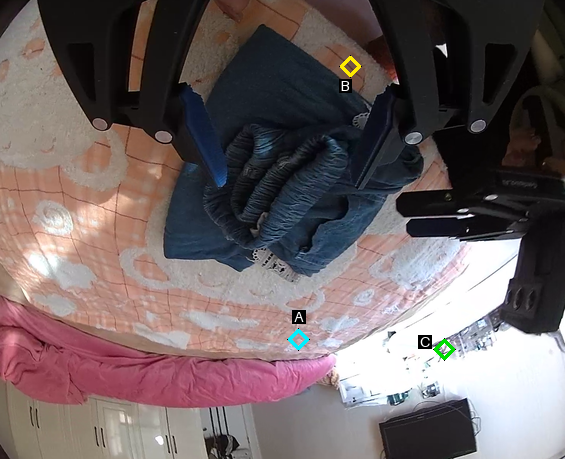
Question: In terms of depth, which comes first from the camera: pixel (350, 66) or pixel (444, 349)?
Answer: pixel (350, 66)

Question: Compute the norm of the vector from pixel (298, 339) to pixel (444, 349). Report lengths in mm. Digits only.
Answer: 1364

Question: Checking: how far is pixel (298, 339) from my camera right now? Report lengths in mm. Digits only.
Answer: 651

